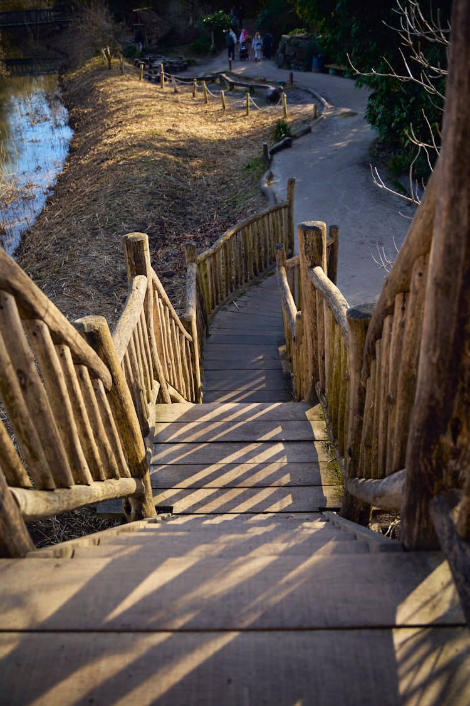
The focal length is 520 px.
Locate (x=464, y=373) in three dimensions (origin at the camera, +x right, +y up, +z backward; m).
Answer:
(0.62, -0.06, -1.40)

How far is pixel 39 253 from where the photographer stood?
430 inches

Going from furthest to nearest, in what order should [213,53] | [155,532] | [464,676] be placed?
1. [213,53]
2. [155,532]
3. [464,676]

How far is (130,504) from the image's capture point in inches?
113

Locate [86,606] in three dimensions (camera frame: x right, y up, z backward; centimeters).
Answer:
(-43, -74, -152)

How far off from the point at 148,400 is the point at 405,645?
2391 mm

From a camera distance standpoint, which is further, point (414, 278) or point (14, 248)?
point (14, 248)

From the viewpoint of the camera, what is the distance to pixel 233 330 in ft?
24.9

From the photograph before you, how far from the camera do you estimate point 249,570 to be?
1.65 m

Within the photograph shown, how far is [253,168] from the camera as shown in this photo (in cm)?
1370

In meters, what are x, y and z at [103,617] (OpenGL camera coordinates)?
(-0.38, -0.76, -1.49)

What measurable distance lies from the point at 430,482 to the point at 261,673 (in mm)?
731

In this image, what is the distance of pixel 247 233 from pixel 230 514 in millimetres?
6116

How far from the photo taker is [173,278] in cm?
962

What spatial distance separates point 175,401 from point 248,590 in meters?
2.99

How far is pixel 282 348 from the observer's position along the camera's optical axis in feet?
22.9

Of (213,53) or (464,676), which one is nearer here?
(464,676)

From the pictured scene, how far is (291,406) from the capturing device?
410 cm

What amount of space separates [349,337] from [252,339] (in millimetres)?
4763

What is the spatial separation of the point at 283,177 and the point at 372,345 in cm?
1134

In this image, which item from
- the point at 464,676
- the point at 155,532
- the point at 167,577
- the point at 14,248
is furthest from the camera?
the point at 14,248

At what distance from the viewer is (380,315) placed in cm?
212

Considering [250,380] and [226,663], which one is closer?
[226,663]
